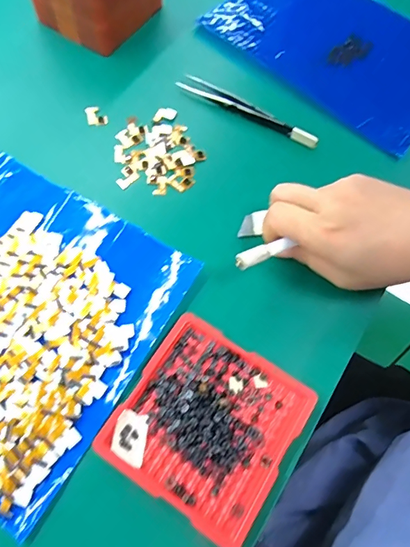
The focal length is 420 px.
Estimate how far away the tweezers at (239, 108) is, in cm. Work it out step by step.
Edges: (182, 81), (316, 146)
Actual size parallel to the image plane ≈ 12.4 cm
Apparent size = √((316 − 182)² + (146 − 81)²) = 149 px
Distance = focal length × actual size / apparent size = 420 × 12.4 / 149 = 35.0 cm
